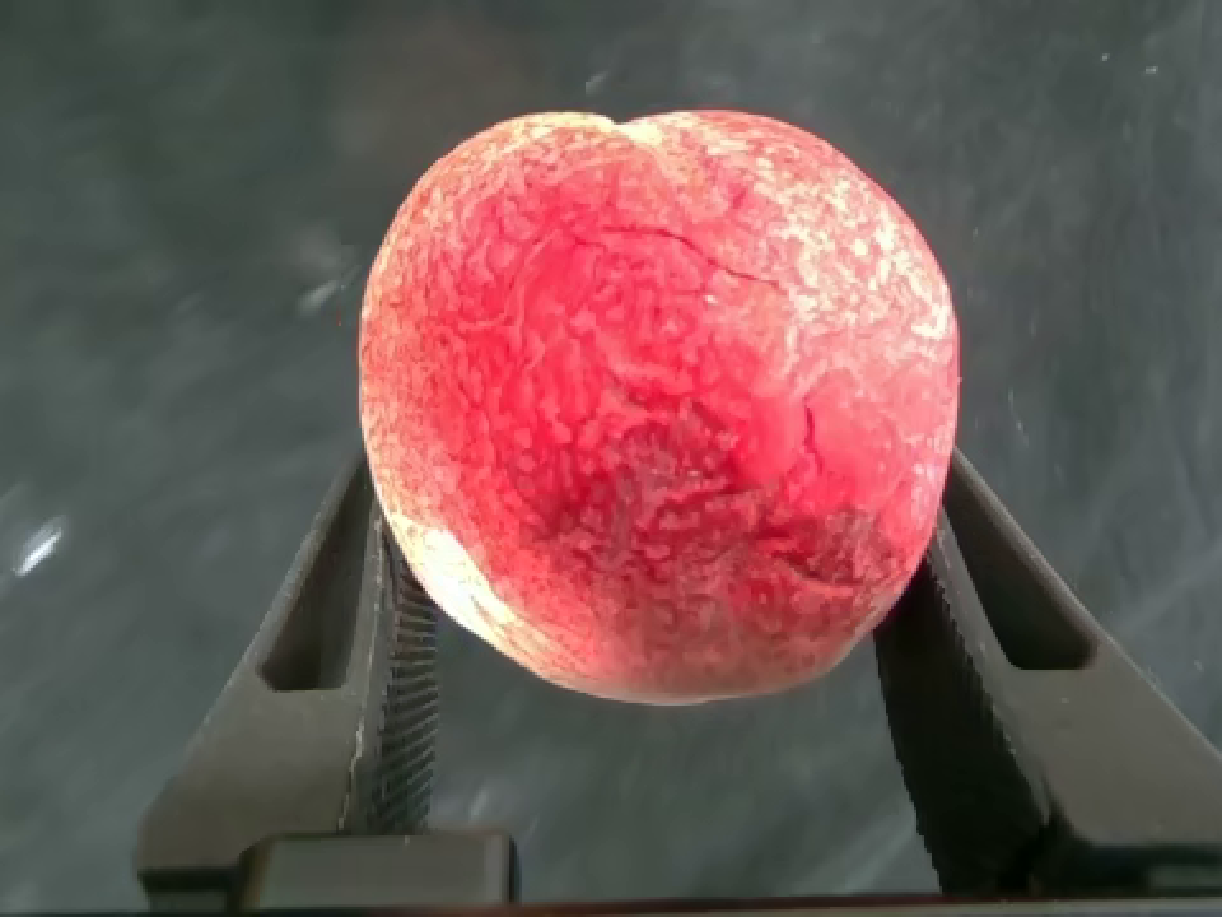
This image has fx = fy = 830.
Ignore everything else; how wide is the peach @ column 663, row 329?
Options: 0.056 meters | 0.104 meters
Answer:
0.056 meters
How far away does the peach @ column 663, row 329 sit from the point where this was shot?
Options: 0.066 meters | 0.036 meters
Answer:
0.066 meters
